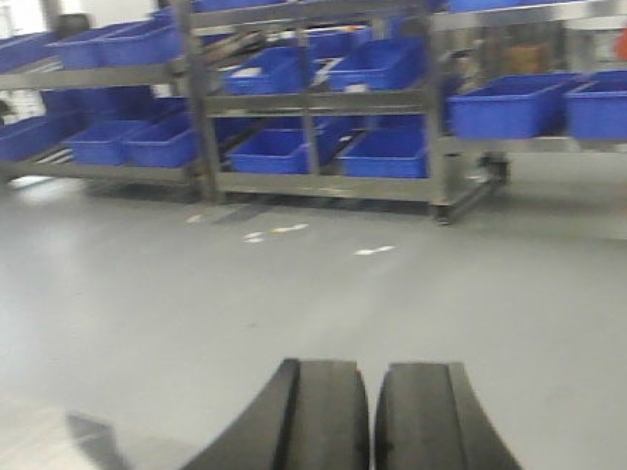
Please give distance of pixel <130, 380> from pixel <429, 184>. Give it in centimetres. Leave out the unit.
152.2
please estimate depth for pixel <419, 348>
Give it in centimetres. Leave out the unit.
198.3
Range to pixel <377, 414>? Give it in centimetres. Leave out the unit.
10.6
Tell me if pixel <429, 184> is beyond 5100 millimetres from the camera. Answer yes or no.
No.
